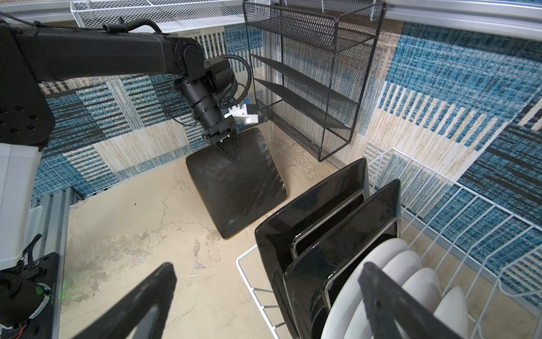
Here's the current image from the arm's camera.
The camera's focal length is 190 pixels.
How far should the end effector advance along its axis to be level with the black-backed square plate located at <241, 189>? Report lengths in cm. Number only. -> 34.3
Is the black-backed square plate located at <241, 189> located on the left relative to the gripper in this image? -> yes
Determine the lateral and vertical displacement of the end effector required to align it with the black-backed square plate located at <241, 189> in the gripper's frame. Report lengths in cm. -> 6.9 to the left / 17.2 down
